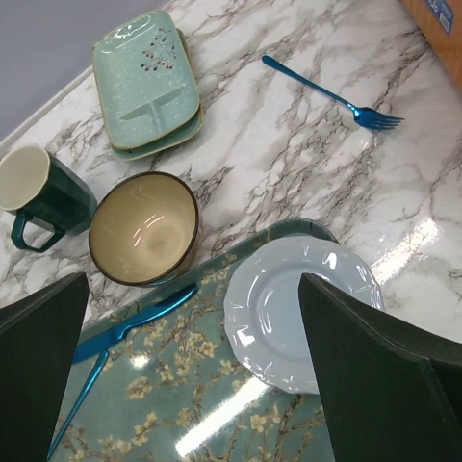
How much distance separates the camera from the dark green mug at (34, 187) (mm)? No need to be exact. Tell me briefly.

Roughly 413 millimeters from the viewpoint.

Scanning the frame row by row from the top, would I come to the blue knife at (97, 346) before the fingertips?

No.

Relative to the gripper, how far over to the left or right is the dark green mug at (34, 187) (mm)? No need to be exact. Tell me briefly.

Best guess: 185 millimeters left.

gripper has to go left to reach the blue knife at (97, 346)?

yes

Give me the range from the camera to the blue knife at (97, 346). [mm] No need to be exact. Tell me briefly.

Estimated at 431 millimeters.

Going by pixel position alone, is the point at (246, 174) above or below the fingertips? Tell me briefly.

In the picture, the point at (246, 174) is above the fingertips.

